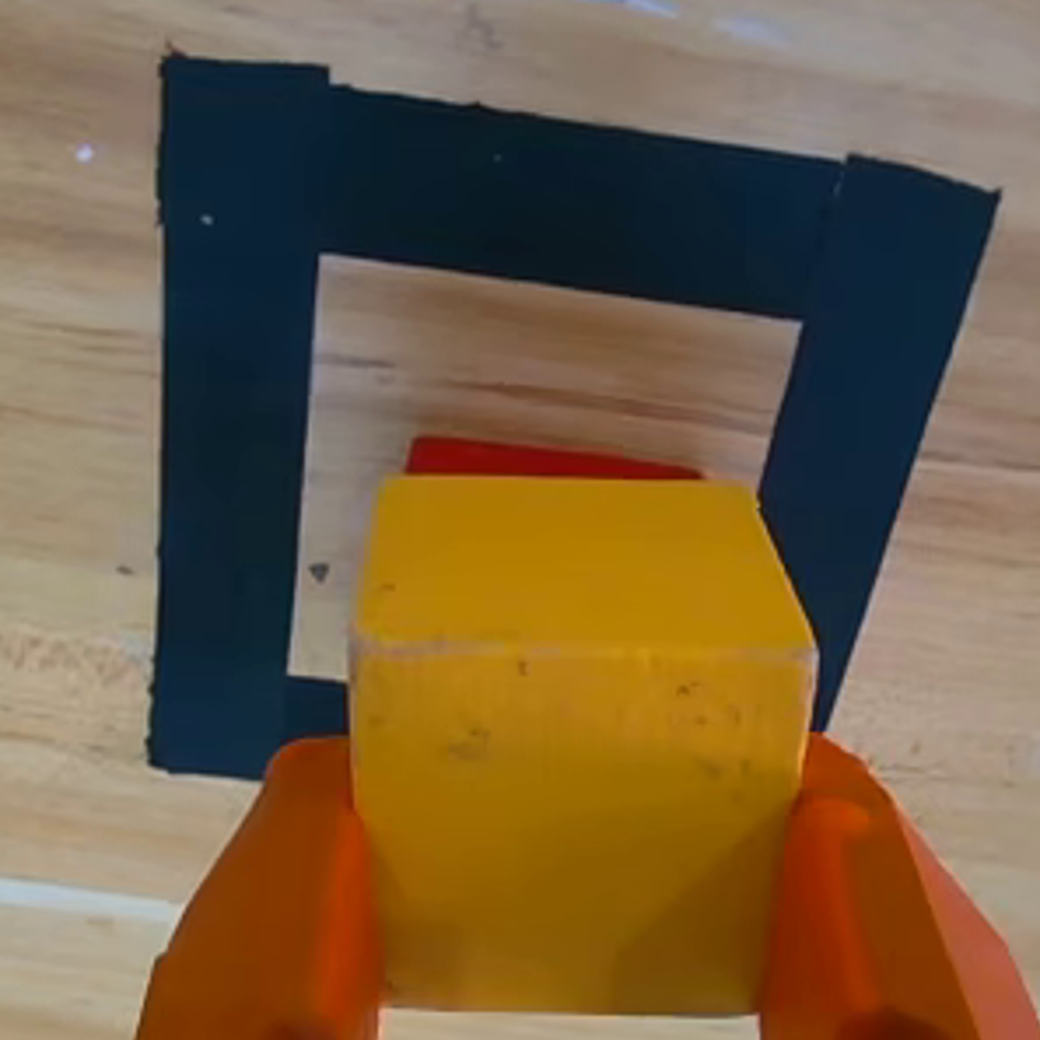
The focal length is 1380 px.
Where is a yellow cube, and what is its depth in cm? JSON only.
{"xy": [579, 656], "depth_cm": 12.1}
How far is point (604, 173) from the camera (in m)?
0.168
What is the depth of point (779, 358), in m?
0.179
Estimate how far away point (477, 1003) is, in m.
0.139
